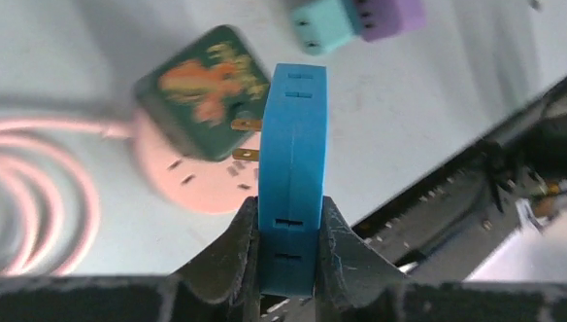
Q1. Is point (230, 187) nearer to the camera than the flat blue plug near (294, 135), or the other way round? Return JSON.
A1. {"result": "flat blue plug near (294, 135)"}

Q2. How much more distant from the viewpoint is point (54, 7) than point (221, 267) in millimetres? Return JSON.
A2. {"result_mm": 166}

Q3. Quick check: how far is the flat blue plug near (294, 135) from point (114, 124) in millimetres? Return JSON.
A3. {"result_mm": 203}

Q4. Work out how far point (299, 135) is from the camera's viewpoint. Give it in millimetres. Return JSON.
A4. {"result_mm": 102}

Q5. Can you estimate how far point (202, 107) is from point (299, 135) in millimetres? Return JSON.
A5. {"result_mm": 118}

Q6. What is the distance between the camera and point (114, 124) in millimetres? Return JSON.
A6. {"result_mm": 271}

